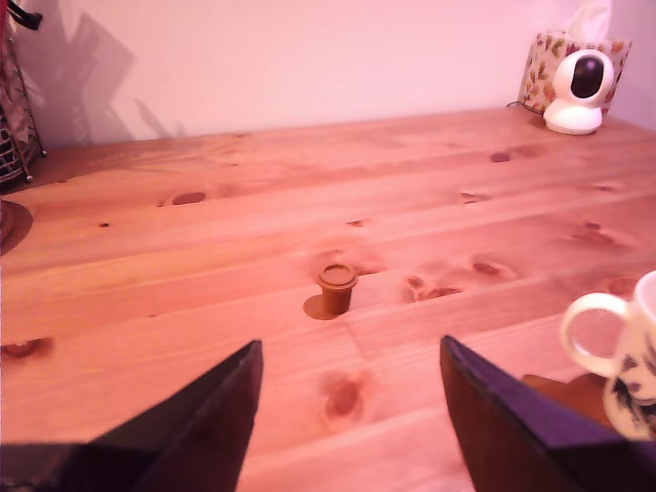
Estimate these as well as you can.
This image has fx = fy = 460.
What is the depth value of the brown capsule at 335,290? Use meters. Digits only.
0.336

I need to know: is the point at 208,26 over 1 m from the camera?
No

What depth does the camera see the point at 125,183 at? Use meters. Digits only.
0.553

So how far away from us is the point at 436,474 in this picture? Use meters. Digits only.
0.247

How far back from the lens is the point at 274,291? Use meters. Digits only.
0.379

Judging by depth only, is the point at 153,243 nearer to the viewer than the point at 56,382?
No

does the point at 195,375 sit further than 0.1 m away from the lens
Yes

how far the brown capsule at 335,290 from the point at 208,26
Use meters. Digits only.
0.471

